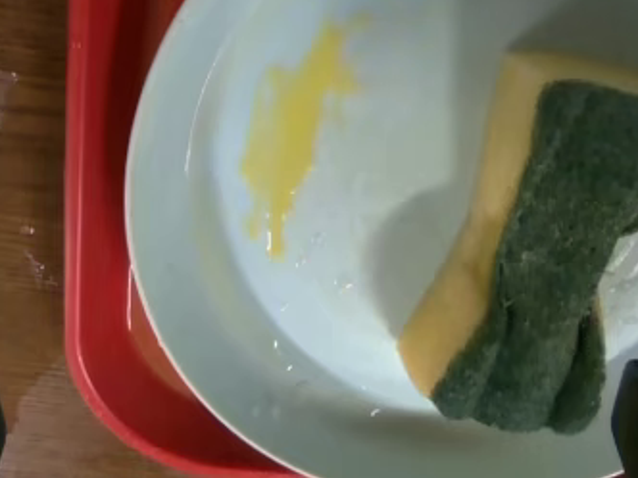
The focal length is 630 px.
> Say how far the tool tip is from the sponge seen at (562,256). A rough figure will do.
78 millimetres
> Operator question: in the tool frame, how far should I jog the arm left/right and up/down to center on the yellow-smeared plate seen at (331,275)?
6 millimetres right, 31 millimetres down
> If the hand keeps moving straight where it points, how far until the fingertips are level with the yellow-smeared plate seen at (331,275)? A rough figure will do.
79 millimetres
